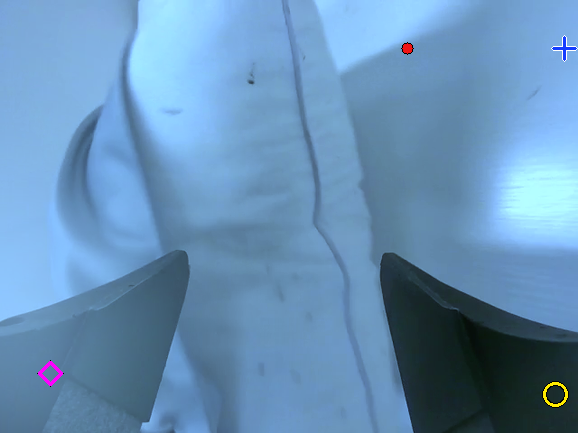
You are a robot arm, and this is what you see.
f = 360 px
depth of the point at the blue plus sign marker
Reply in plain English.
That's 7.9 inches.

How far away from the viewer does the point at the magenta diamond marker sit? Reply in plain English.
That's 2.6 inches.

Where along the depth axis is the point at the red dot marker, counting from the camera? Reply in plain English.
Looks like 10.8 inches.

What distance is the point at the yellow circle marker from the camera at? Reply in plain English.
2.1 inches from the camera.

